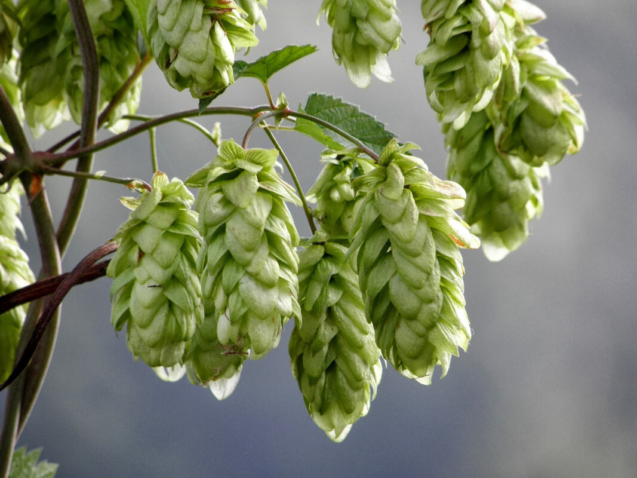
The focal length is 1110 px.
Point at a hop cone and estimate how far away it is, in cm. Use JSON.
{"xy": [411, 262], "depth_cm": 18.3}
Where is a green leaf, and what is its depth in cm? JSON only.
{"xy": [344, 122], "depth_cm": 22.0}
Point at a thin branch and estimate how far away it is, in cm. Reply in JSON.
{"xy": [151, 125], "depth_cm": 21.4}
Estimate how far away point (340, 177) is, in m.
0.216
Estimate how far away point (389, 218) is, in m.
0.184
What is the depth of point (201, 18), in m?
0.179
